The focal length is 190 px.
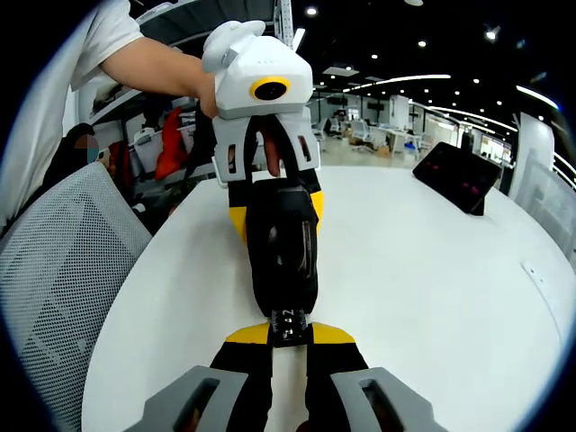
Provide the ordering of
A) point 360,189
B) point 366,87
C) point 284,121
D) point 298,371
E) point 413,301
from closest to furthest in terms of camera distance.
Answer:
point 298,371, point 413,301, point 284,121, point 360,189, point 366,87

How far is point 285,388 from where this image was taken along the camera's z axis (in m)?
0.087

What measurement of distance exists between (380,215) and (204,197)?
32.4 cm

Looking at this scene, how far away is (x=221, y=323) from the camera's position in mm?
128

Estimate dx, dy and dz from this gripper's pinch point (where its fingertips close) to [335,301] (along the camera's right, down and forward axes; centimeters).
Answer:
(3.2, -0.1, 1.9)

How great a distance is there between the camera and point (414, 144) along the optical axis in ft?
11.387

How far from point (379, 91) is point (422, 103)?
136.9cm

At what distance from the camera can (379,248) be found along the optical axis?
0.641 ft

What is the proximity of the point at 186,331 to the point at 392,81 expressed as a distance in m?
6.090

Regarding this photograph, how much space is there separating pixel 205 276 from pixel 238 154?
121 mm

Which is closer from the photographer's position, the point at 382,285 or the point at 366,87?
the point at 382,285

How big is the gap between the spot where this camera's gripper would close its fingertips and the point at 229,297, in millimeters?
63

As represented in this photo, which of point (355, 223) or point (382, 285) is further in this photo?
point (355, 223)

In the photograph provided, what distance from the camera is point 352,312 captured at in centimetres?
13.4

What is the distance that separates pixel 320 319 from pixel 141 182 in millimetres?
1456

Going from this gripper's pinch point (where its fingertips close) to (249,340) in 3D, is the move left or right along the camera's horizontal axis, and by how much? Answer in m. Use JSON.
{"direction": "left", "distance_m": 0.024}

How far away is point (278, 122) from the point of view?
0.157 m

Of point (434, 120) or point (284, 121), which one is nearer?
point (284, 121)

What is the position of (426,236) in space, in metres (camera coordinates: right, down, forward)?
(0.179, 0.011, 0.207)

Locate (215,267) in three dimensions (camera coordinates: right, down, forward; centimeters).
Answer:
(-7.8, 4.1, 18.4)

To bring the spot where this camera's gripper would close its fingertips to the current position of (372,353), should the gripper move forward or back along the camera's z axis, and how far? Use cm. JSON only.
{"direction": "back", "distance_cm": 2.3}

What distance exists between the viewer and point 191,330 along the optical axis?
120 mm

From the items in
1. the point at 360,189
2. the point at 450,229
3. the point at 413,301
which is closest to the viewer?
the point at 413,301

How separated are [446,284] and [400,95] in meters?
6.105

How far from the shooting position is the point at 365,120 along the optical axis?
15.173 ft

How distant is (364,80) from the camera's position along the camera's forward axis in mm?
3908

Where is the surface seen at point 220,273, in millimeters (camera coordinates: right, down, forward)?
(-71, 45, 177)
